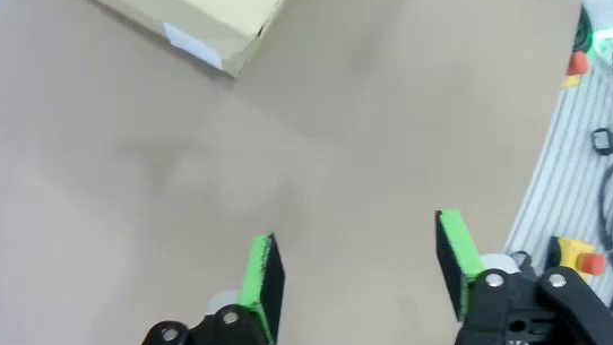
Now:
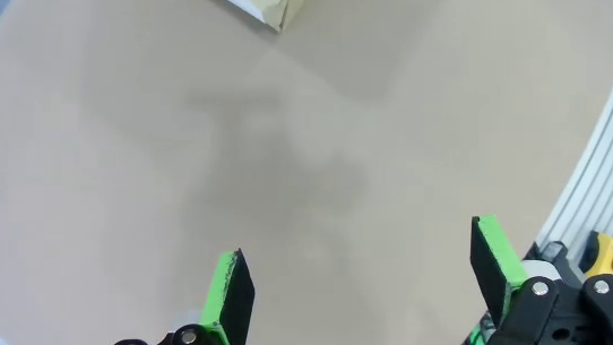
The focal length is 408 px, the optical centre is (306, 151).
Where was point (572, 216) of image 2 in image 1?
[531, 226]
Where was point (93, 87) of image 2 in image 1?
[51, 146]
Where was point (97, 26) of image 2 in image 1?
[51, 82]
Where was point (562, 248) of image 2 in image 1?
[526, 257]
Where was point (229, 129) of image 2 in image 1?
[194, 180]
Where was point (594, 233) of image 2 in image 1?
[554, 238]
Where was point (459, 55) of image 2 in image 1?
[412, 86]
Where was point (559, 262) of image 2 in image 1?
[524, 269]
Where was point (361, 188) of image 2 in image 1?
[330, 226]
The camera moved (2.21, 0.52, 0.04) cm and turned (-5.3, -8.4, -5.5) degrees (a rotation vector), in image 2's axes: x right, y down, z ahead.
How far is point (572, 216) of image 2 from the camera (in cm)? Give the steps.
In image 1: (531, 226)
Lens distortion: too large to triangulate
Depth ≈ 53.6 cm
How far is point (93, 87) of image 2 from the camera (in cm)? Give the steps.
In image 1: (51, 146)
Lens distortion: too large to triangulate
Depth ≈ 33.6 cm
